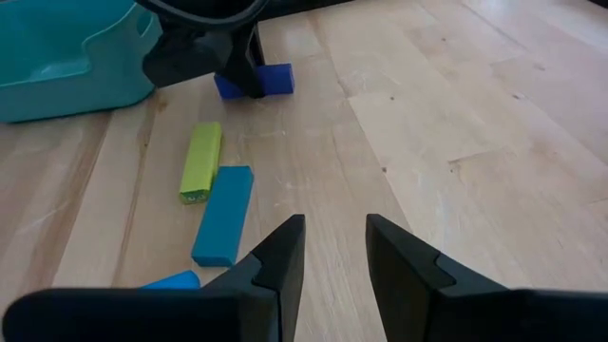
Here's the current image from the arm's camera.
Treated as a south-up map, would the yellow-green bar at [205, 141] lie to the south of the small blue wooden block at [218, 237]?
a) no
b) yes
Answer:
b
Hooking the yellow-green bar at [205, 141] and towing it leftward across the picture would take it which way, toward the centre or away from the centre?
a) away from the centre
b) toward the centre
Answer:
a
When the yellow-green bar at [205, 141] is dragged toward the photo's centre, which side of it trails, left or right?
a) left
b) right
Answer:
a
